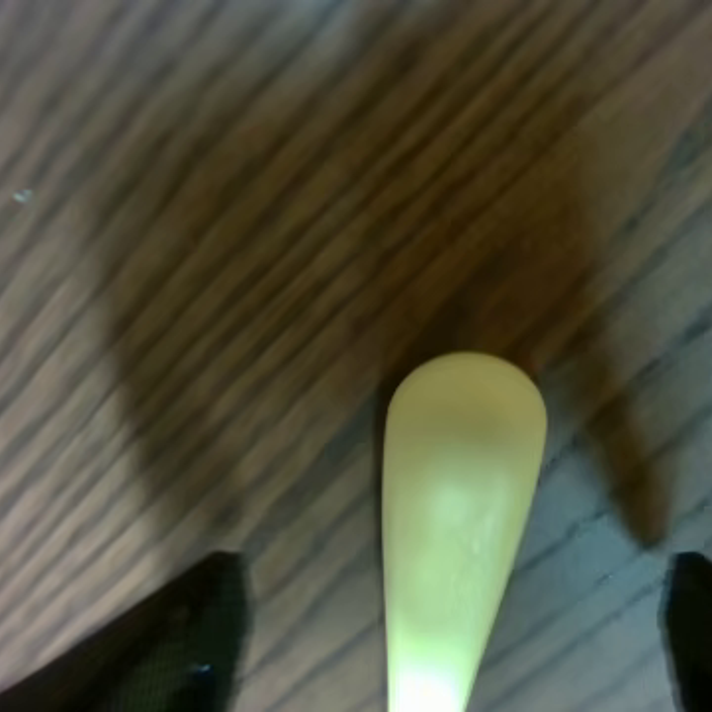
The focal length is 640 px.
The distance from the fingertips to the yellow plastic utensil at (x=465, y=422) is 3 centimetres.
